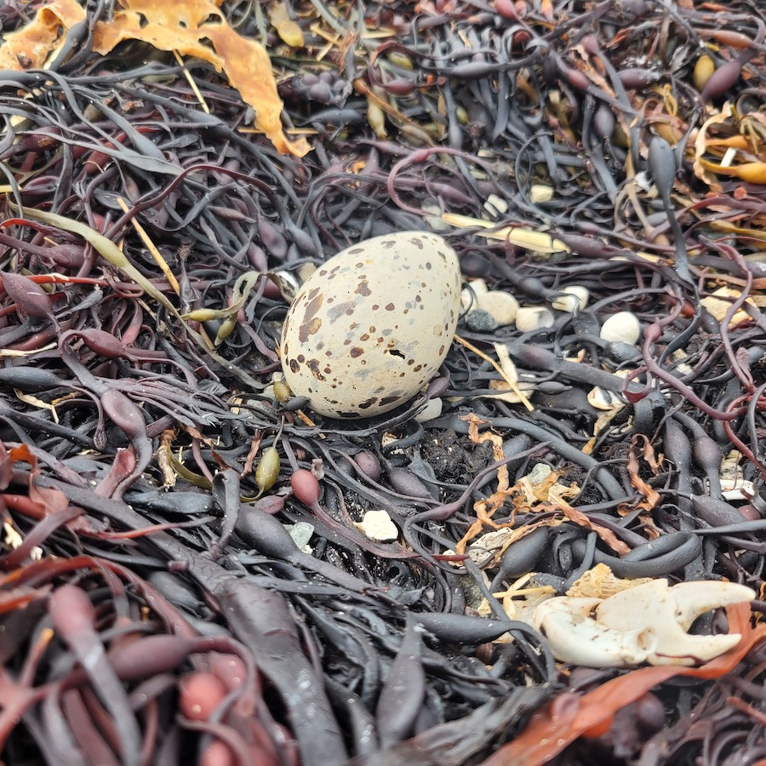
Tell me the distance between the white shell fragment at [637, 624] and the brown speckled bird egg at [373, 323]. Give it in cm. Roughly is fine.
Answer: 11
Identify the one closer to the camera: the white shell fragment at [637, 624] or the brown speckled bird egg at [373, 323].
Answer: white shell fragment
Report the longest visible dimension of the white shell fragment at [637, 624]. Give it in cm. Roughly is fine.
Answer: 5
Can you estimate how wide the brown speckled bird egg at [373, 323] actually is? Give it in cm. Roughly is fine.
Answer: 5
